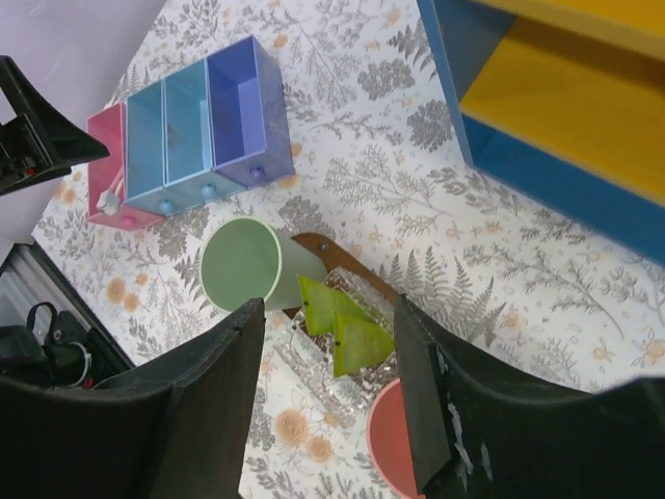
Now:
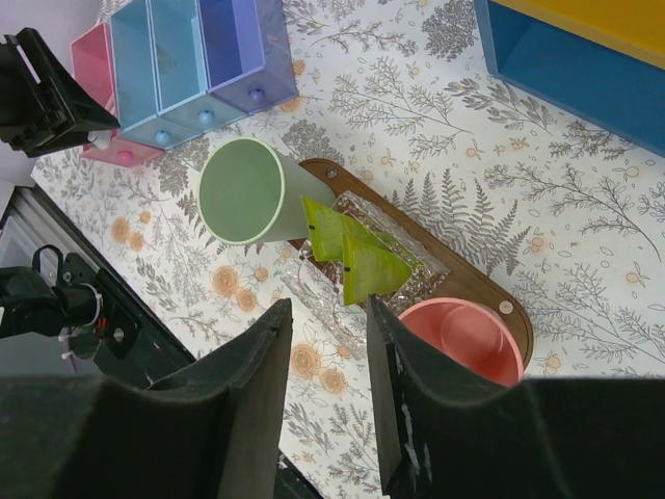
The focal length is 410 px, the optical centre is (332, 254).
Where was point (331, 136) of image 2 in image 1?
[324, 212]
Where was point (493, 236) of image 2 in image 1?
[472, 310]
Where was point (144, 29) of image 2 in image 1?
[156, 108]
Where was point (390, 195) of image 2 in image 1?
[377, 269]
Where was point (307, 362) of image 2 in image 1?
[293, 428]
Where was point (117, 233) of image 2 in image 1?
[113, 293]
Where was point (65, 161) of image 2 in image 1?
[68, 222]
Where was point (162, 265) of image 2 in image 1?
[155, 327]
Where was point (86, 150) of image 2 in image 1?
[93, 214]
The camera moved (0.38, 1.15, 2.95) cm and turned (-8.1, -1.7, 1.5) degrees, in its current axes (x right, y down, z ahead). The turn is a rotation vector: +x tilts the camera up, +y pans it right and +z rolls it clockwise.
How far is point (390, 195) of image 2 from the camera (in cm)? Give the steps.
Match in image 1: (377, 269)
Lens distortion: small
Corrected for the turn = (377, 269) rotated by (8.1, 1.7, -1.5) degrees = (389, 209)
Shift in y = 209 − 195 = 14 px
Pixels from centre = 209 − 254 = -45 px
Depth = (focal length × move down − pixels from centre × move ahead) / shift = (410 × 1.15 − (-45) × 2.95) / 14 = (471.5 − (-132.75)) / 14 = 604.25 / 14 = 43.2 cm
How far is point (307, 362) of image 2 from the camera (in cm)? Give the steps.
Match in image 1: (293, 428)
Lens distortion: small
Corrected for the turn = (293, 428) rotated by (8.1, 1.7, -1.5) degrees = (310, 364)
Shift in x = 310 − 307 = 3 px, too small to triangulate
Estimated depth ≈ 47.3 cm
